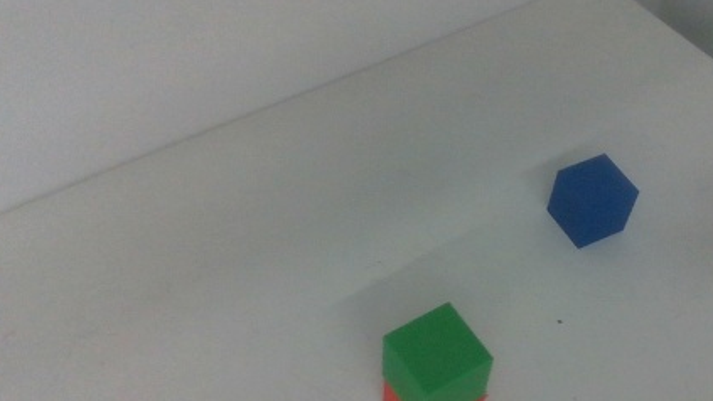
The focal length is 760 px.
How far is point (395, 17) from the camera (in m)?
0.776
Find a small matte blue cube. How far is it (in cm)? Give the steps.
Position in the image: (594, 194)
Opposite edges: (566, 168), (617, 231)
Span in the image = sqrt((617 - 566)^2 + (231 - 168)^2) = 81 px
Physical span ≈ 7.2 cm
Depth = focal length * physical span / span in the image = 760 * 7.2 / 81 = 67.6 cm
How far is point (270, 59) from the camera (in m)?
0.714
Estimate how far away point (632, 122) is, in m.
0.767
